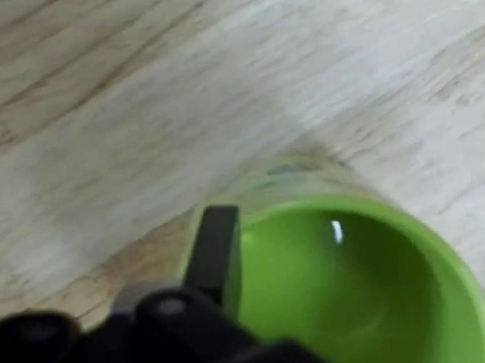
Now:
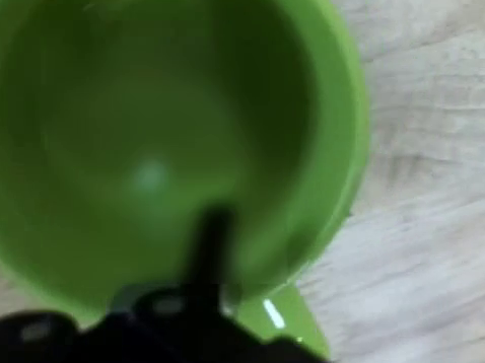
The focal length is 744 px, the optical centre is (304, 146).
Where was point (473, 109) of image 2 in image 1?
out of view
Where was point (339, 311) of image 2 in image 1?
out of view
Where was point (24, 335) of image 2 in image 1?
on the gripper
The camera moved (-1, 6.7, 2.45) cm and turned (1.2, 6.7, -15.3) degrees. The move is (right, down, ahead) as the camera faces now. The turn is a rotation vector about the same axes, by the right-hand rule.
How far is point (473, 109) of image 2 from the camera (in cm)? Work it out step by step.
Same point in image 1: out of view, so can't triangulate
Depth by eye ≈ 26.6 cm
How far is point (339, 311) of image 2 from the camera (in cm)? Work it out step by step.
Same point in image 1: out of view, so can't triangulate
Depth by eye ≈ 26.6 cm
